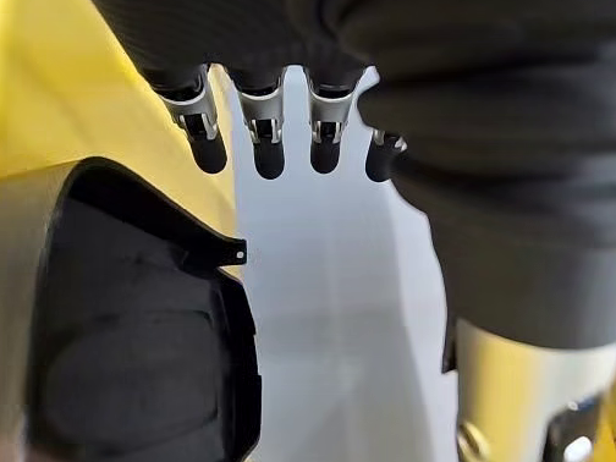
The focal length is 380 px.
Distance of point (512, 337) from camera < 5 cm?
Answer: No.
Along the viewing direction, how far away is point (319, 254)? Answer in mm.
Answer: Close to 604 mm.
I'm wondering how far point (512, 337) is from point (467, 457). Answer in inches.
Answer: Somewhere around 1.4 in.
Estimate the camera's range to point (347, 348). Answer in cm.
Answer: Around 56.6 cm.
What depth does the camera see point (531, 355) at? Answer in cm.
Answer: About 6.5 cm from the camera.
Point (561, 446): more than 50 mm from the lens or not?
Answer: Yes.
